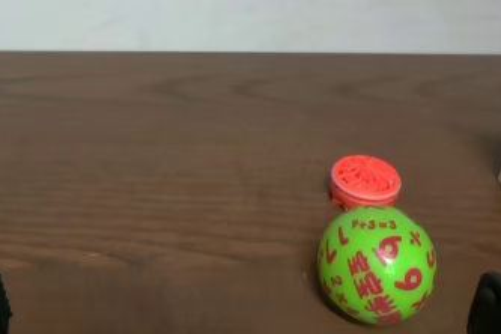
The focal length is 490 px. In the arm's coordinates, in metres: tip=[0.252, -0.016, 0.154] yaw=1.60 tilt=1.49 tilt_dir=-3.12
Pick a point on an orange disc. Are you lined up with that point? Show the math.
Orange disc: at (366, 178)
Spot straight below the gripper: below the picture
Error right in the picture: about 0.108 m
Error up in the picture: about 0.231 m
Picture right, in the arm's axes = (cos(yaw), sin(yaw)) = (cos(1.60), sin(1.60)) = (-0.029, 1.000)
Picture up, in the arm's axes = (-sin(yaw), cos(yaw)) = (-1.000, -0.029)
Move = error right * picture right + error up * picture up = 0.108 * (-0.029, 1.000) + 0.231 * (-1.000, -0.029) = (-0.234, 0.101) m
New position = tip + move = (0.252, -0.016) + (-0.234, 0.101) = (0.018, 0.085) m
Distance to move = sqrt((-0.234)^2 + 0.101^2) = 0.255 m
Lined up (within 0.02 m)? 0.255 >= 0.02, so no
